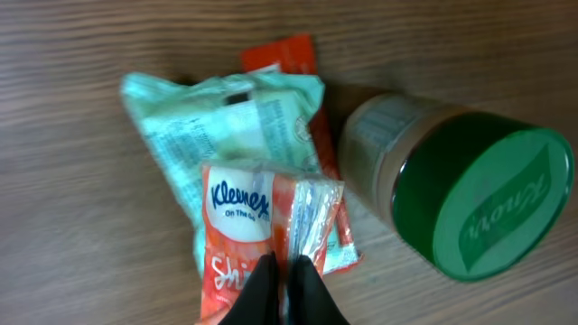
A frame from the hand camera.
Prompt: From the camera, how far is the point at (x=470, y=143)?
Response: ~4.1 inches

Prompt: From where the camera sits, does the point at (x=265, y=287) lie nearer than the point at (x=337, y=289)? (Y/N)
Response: Y

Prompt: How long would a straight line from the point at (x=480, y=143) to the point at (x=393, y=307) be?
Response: ~7.7 inches

